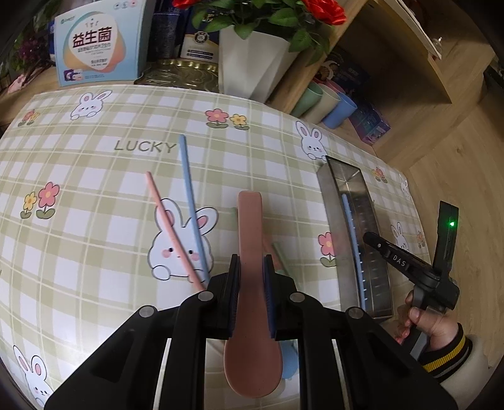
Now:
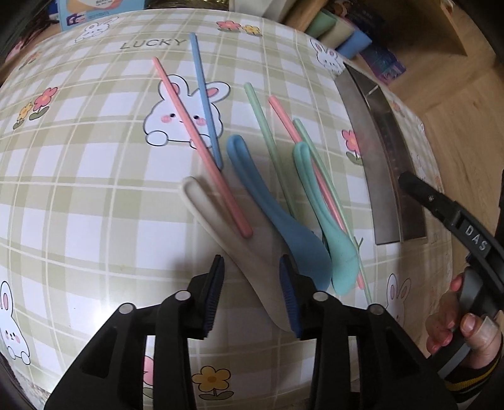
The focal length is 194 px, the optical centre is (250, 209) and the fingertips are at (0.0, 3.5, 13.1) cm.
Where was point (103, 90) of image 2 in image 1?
[105, 209]
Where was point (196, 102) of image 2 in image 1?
[189, 235]
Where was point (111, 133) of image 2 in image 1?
[121, 263]
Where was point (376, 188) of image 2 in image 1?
[347, 287]
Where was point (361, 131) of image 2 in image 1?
[337, 230]
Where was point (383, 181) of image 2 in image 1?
[351, 282]
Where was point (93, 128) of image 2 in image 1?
[104, 253]
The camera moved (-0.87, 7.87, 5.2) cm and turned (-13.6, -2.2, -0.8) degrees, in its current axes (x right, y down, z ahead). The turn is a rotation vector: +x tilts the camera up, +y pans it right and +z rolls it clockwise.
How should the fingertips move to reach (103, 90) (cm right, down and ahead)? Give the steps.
Match in image 1: (105, 209)
Lens distortion: too large to triangulate
Depth: about 12.9 cm
Right of the camera: about -15.4 cm
Down from the camera: about -12.5 cm
Offset = (right, down, depth) - fingertips = (-15.4, -12.5, 12.9) - (0.0, 3.5, 13.1) = (-15.4, -16.0, -0.2) cm
Between the fingers? no
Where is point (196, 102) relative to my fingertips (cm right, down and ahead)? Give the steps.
Match in image 1: (189, 235)
Lens distortion: too large to triangulate
Depth: about 15.9 cm
Right of the camera: about -5.1 cm
Down from the camera: about -10.1 cm
Offset = (right, down, depth) - fingertips = (-5.1, -10.1, 15.9) - (0.0, 3.5, 13.1) = (-5.1, -13.6, 2.8) cm
Between the fingers? no
